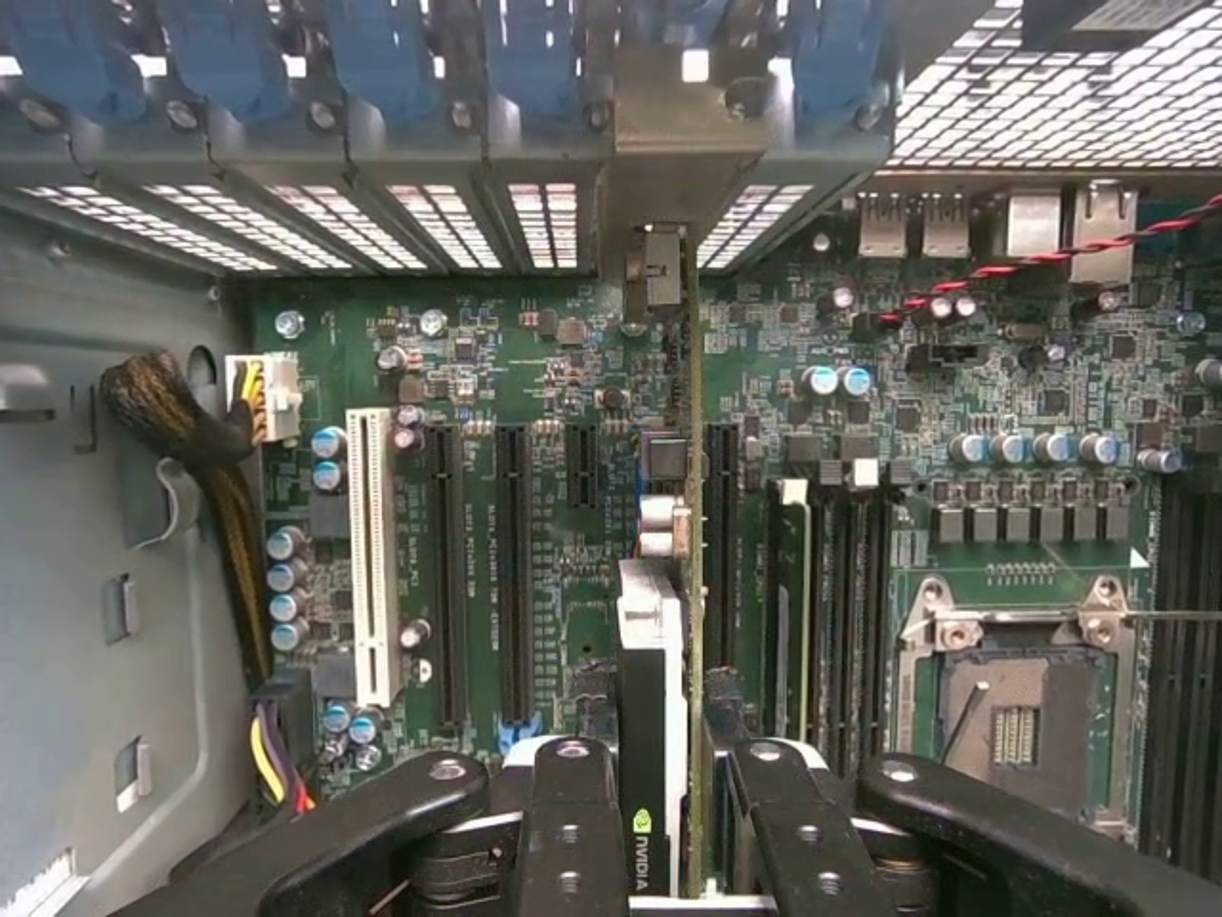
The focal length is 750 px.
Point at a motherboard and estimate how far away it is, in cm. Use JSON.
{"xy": [936, 469], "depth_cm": 22.9}
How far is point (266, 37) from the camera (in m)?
0.099
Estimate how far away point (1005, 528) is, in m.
0.225
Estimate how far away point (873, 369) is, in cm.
22.6
